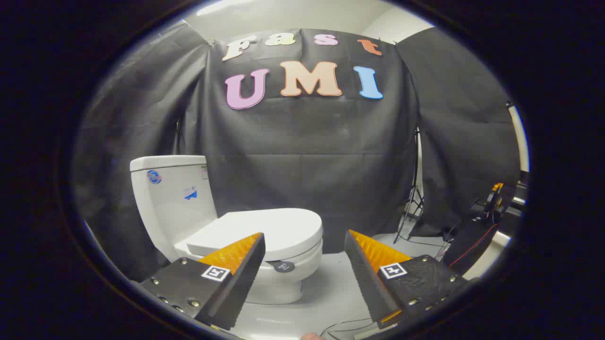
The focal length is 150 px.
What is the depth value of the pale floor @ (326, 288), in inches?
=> 19.6
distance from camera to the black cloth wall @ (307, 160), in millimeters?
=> 809
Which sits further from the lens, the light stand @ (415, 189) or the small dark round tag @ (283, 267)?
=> light stand
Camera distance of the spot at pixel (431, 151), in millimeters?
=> 802
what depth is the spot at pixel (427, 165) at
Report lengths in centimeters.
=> 84.3
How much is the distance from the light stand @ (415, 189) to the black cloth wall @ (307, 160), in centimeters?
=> 86.2
